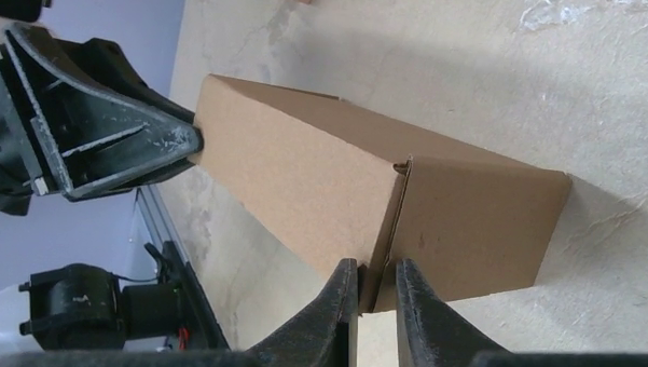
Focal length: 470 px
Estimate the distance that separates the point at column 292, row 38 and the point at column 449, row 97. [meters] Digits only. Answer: 0.186
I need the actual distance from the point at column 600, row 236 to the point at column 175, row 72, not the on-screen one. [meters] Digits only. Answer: 0.612
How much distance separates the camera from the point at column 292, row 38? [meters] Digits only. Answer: 0.390
